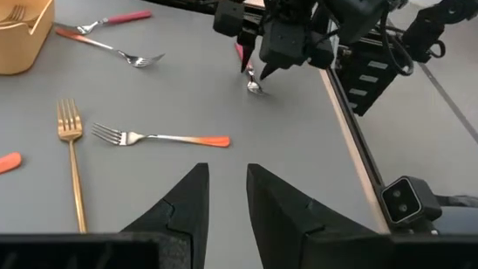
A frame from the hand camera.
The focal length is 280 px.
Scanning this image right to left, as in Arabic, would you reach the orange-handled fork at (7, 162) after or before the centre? after
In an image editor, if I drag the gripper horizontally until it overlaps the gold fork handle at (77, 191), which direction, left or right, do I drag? left
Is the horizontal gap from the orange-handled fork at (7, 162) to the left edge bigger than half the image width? no
